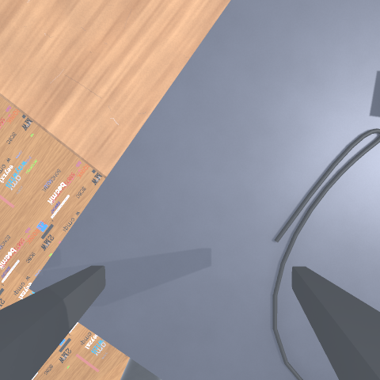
### Distance of the spot at column 163, row 71 from the lens? Answer in millimeters. Just the number.
200

### Would you say the spot at column 7, row 293 is behind the spot at column 224, row 7, depth-wise, from the camera's view?
yes

### Need depth of the spot at column 123, row 98 from the camera. Answer in millimeters. Just the number.
203

### If I drew a straight line from the spot at column 123, row 98 to the spot at column 65, row 51, how long would it be? Answer in millimeters. Just the number.
47

